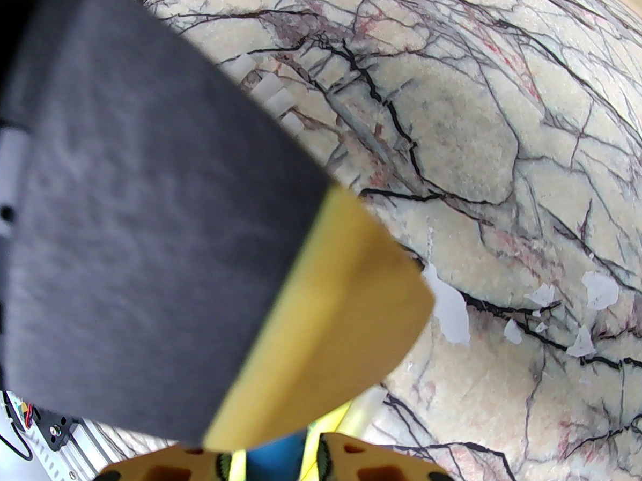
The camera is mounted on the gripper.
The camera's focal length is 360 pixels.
Input: State the distance between the gripper fingertips and the blue pen at [274, 480]. Use a full sentence.
Output: Measured at the fingertips, my distance to the blue pen at [274, 480] is 1.8 cm.
